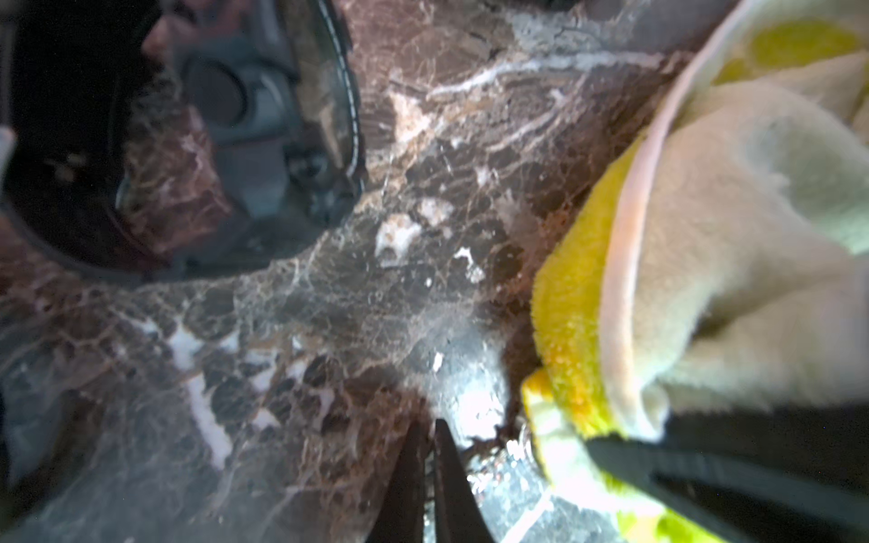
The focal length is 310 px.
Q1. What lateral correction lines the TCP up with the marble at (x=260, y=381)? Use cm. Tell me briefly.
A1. Looks like 4.9 cm to the left.

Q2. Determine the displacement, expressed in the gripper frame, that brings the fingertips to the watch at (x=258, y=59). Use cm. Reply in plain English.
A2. Looks like 2.5 cm to the left, 9.3 cm up and 1.0 cm back.

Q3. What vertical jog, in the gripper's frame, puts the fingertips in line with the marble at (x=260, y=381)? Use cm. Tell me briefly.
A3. Move 1.8 cm up.

